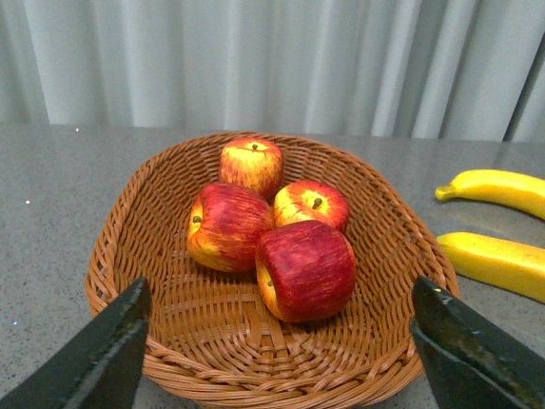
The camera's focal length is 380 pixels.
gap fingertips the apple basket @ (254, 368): 16.1 cm
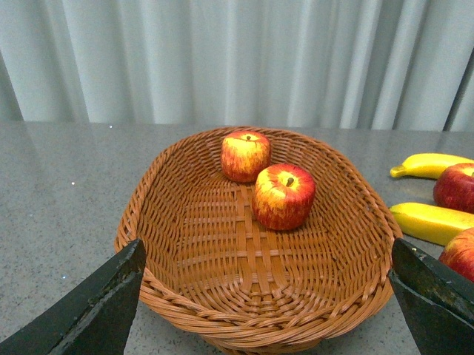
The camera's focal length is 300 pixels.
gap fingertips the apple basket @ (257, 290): 17.3 cm
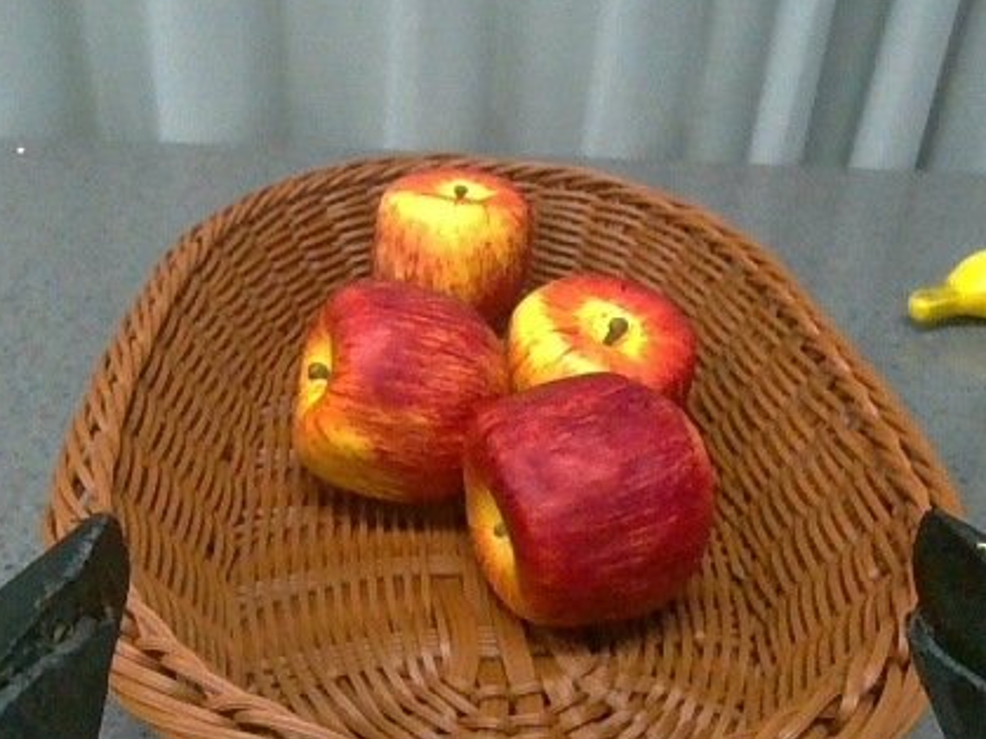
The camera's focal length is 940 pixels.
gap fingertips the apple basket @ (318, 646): 17.8 cm
